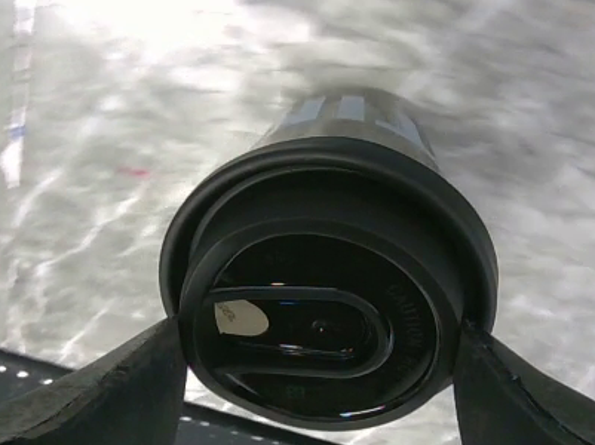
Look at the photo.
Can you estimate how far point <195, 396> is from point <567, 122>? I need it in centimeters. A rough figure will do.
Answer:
23 centimeters.
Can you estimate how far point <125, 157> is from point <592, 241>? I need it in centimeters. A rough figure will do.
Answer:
20 centimeters.
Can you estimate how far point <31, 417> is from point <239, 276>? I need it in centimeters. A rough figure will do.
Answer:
6 centimeters.
